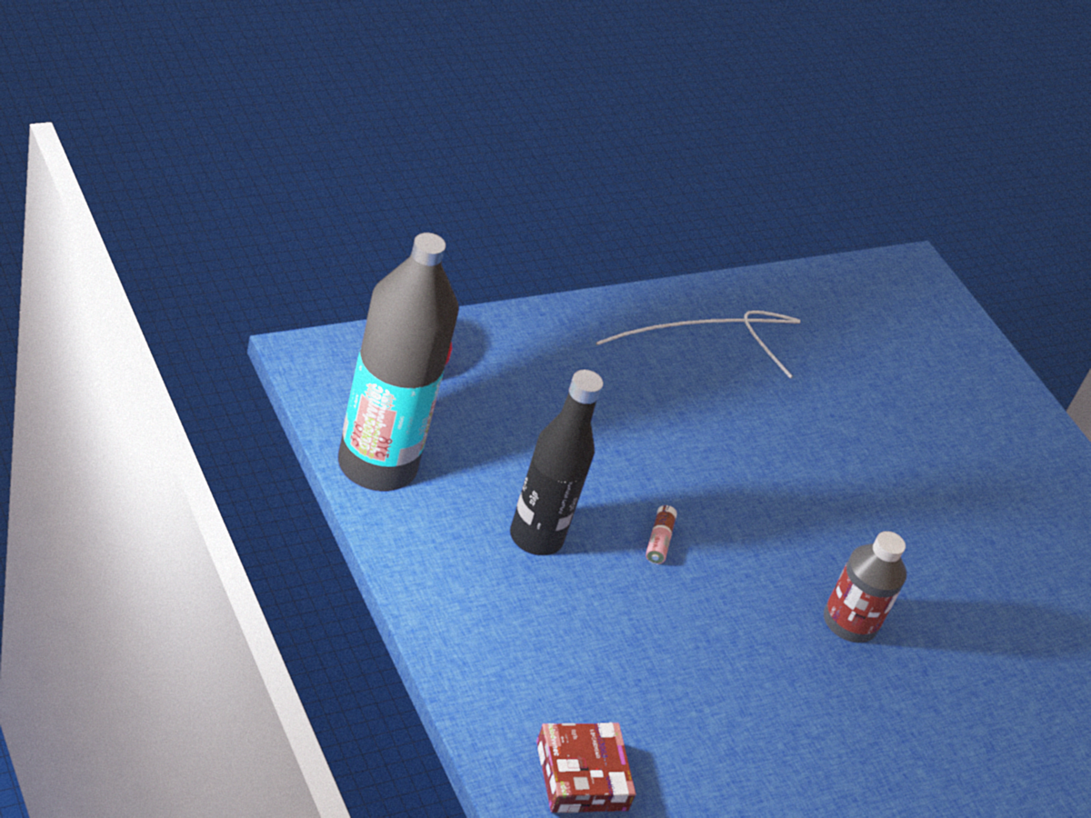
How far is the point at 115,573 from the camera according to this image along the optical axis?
6.162ft

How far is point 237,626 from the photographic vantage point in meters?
1.549

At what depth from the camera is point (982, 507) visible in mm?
2303

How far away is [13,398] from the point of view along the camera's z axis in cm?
296.2

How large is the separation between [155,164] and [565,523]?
1.607m

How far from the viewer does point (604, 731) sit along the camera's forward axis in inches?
75.31

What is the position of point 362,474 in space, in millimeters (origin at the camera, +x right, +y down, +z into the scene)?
(-193, 70, 2097)

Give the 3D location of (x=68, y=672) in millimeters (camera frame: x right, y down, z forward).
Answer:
(-513, 283, 2135)

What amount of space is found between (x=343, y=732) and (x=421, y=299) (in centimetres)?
91.8

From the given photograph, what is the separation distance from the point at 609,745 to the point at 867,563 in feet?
1.145

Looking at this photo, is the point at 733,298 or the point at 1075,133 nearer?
the point at 733,298

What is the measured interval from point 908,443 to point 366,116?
160.7cm

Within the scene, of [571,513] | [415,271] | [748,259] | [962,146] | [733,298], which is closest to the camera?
[415,271]

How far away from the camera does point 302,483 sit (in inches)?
116.92

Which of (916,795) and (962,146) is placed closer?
(916,795)

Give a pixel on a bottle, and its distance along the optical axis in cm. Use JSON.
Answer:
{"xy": [399, 371], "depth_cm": 198.8}

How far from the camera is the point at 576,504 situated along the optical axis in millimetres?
2067

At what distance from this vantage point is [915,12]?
4.361m
